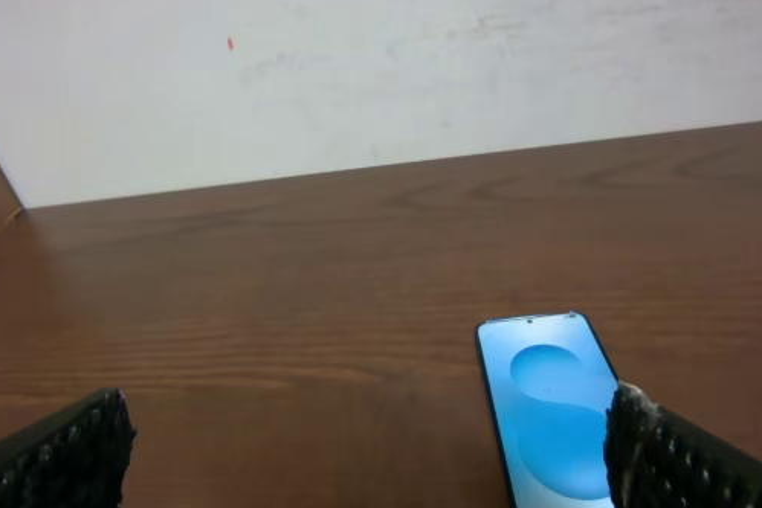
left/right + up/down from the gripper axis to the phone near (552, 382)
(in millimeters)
right by 101 mm, then down by 124 mm
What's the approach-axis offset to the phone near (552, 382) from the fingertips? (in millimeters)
about 153 mm
